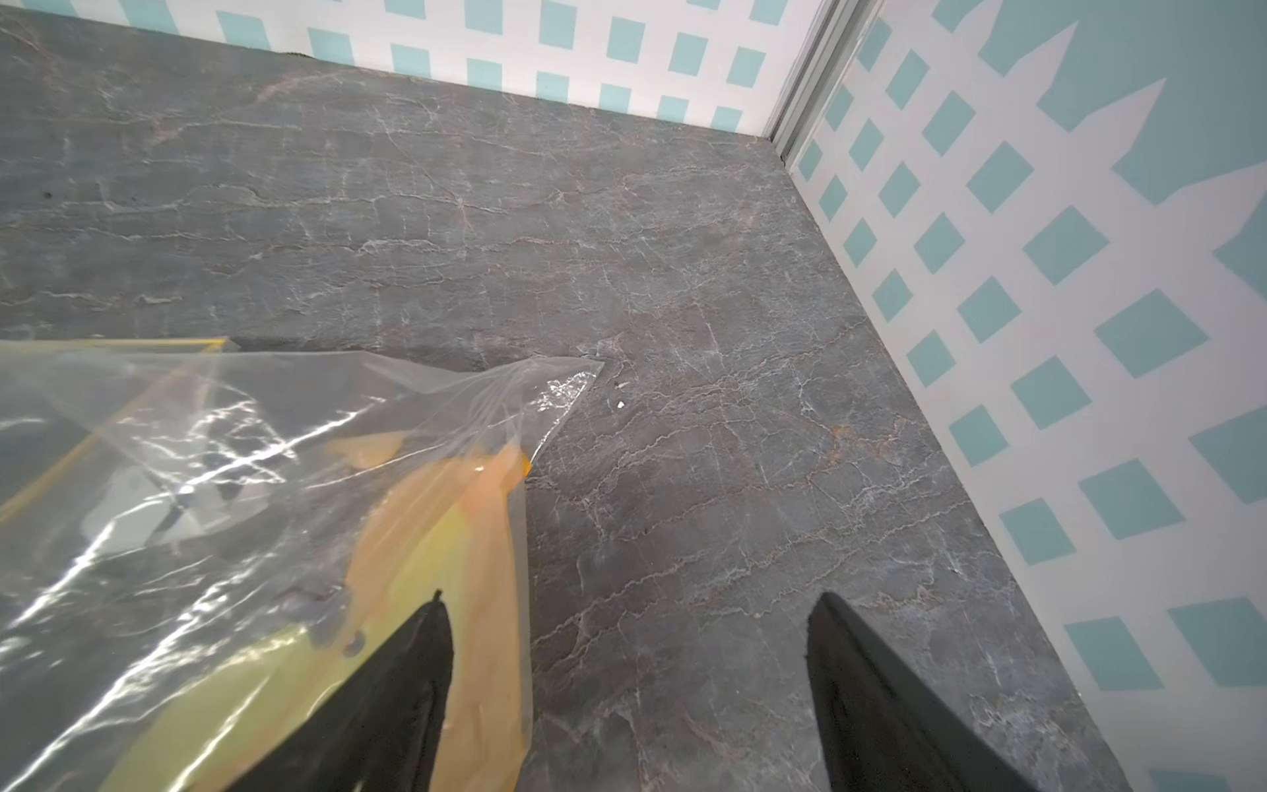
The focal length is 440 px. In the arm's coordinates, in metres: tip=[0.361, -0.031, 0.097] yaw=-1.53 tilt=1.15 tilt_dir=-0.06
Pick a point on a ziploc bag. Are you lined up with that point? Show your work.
Ziploc bag: at (244, 504)
Spot straight below the gripper: (571, 687)
Error right in the image ~ -0.128 m
Error up in the image ~ 0.049 m
Image right, in the arm's axes = (cos(yaw), sin(yaw)) = (cos(-1.53), sin(-1.53)) = (0.041, -0.999)
Image up, in the arm's axes = (-sin(yaw), cos(yaw)) = (0.999, 0.041)
Move = error right * image right + error up * image up = -0.128 * (0.041, -0.999) + 0.049 * (0.999, 0.041) = (0.044, 0.130) m
New position = tip + move = (0.361, -0.031) + (0.044, 0.130) = (0.405, 0.099) m
Length of the move = sqrt(0.044**2 + 0.130**2) = 0.137 m
Lined up (within 0.02 m)? 0.137 >= 0.02, so no
